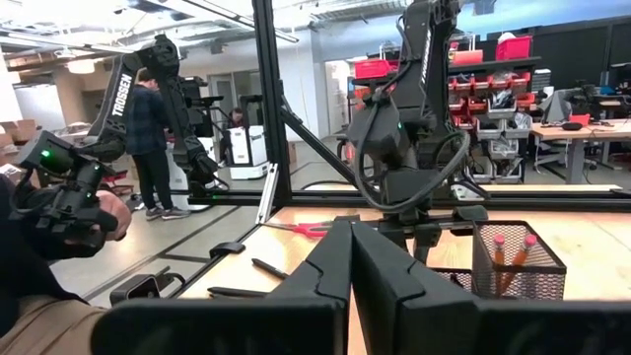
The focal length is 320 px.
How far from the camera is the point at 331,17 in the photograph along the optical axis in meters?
4.590

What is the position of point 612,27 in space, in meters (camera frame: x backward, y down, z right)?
(-3.285, -1.577, 3.084)

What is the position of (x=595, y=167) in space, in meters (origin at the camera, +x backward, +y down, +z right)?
(-3.241, -0.118, 2.872)

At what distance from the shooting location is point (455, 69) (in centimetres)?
204.6

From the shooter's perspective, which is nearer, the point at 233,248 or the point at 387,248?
the point at 387,248

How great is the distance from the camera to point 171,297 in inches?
17.07

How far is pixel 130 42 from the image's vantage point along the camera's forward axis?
15.075 ft

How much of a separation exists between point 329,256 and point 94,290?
8.518 feet

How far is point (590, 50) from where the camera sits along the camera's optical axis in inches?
131.50

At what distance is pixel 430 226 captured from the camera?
14.92 inches

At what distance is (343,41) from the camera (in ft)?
15.329

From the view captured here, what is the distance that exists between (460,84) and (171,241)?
2598 mm

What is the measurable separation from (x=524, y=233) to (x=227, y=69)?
16.164 feet

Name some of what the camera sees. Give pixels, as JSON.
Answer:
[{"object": "person", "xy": [148, 128]}]

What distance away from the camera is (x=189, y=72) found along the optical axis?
184.30 inches

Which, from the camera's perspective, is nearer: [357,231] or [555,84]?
[357,231]

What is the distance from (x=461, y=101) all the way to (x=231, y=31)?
3726 millimetres

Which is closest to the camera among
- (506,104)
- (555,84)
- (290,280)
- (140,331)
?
(140,331)
